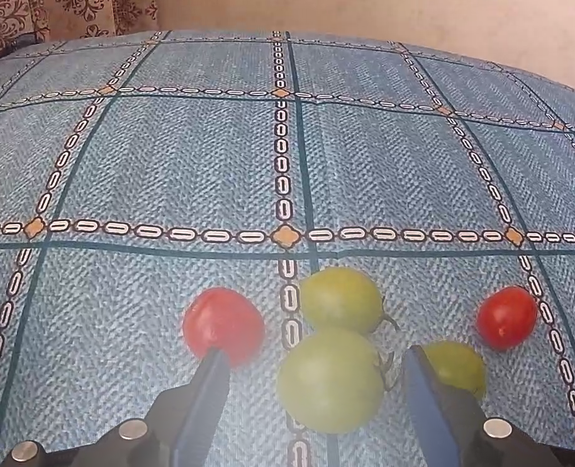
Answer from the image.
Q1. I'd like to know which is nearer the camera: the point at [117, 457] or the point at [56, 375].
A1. Between the point at [117, 457] and the point at [56, 375], the lens is nearest to the point at [117, 457].

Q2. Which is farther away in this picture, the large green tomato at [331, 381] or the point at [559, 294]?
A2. Between the large green tomato at [331, 381] and the point at [559, 294], the more distant from the lens is the point at [559, 294].

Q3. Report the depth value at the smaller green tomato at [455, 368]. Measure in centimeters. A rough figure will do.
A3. Looking through the camera, the smaller green tomato at [455, 368] is about 12cm away.

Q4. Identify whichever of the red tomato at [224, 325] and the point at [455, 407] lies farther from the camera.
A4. Comparing the point at [455, 407] and the red tomato at [224, 325], the more distant object is the red tomato at [224, 325].

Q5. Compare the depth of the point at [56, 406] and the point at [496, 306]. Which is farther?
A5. Between the point at [496, 306] and the point at [56, 406], the one that lies farther from the camera is the point at [496, 306].

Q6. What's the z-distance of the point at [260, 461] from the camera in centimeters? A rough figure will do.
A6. The point at [260, 461] lies at roughly 12cm from the camera.

